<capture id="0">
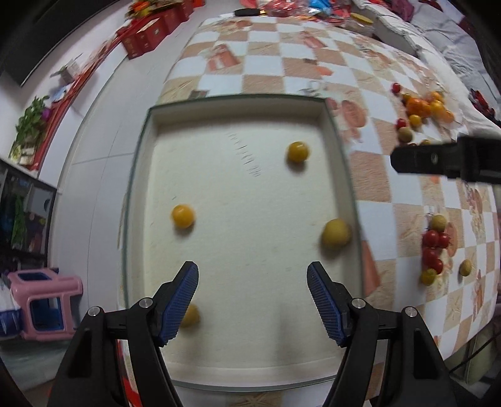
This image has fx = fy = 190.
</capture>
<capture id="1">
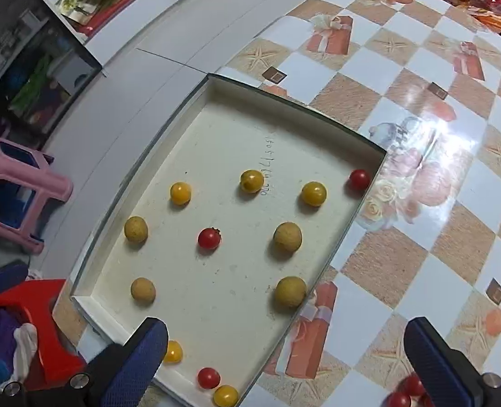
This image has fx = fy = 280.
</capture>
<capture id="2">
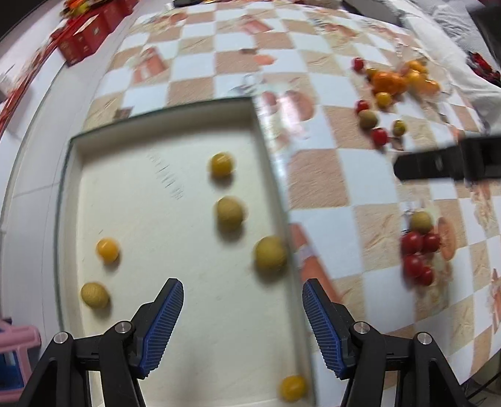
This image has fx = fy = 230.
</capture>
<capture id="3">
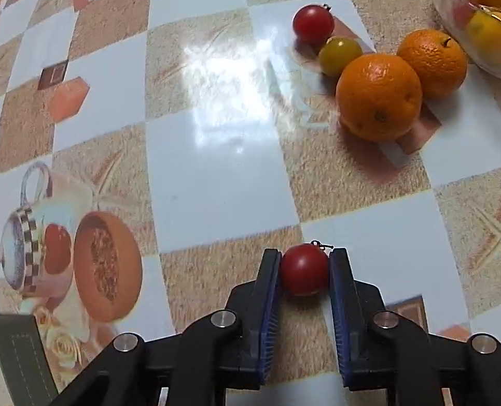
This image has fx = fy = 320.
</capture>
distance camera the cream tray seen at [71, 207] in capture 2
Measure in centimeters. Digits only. 18.4
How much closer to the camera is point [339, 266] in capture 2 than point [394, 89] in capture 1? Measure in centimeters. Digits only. 9.6
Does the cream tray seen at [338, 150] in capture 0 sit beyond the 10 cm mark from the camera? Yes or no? yes
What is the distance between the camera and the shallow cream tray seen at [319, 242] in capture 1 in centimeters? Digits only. 24.9
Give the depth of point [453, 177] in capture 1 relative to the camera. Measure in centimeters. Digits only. 24.2
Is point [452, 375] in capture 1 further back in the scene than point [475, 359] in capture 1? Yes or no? no
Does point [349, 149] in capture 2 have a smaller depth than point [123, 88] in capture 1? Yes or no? yes
